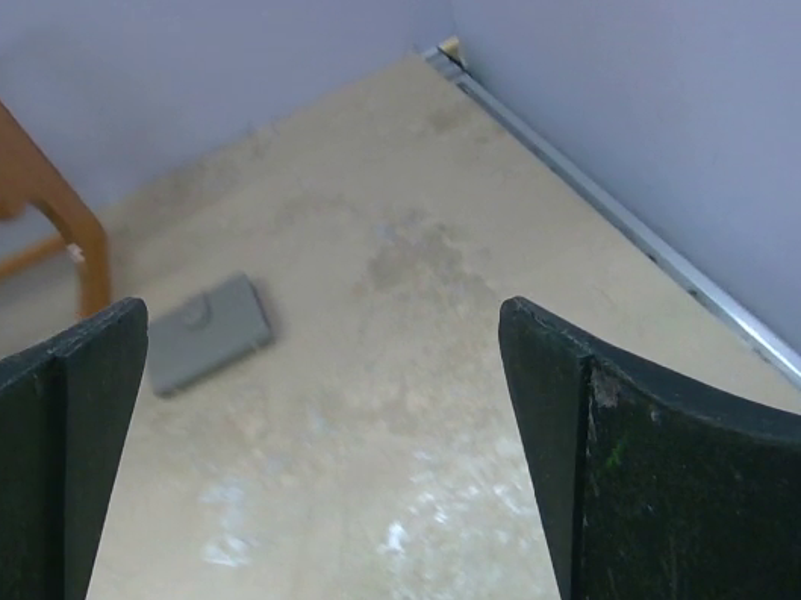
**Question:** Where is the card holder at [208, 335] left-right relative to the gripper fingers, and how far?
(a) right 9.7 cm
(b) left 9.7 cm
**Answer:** b

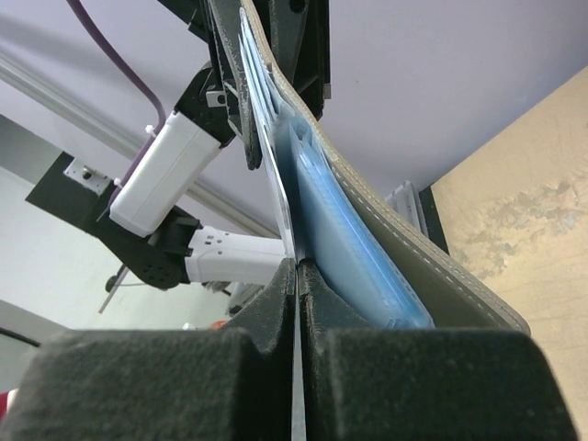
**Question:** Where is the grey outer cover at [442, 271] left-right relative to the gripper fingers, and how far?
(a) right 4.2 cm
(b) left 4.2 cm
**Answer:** a

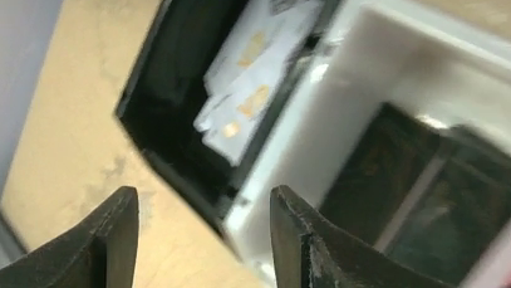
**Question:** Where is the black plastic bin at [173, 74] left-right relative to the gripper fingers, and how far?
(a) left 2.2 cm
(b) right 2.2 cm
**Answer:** a

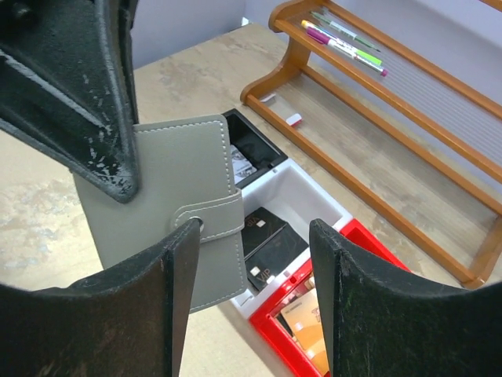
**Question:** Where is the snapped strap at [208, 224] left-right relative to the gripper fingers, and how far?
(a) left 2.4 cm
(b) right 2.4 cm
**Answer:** a

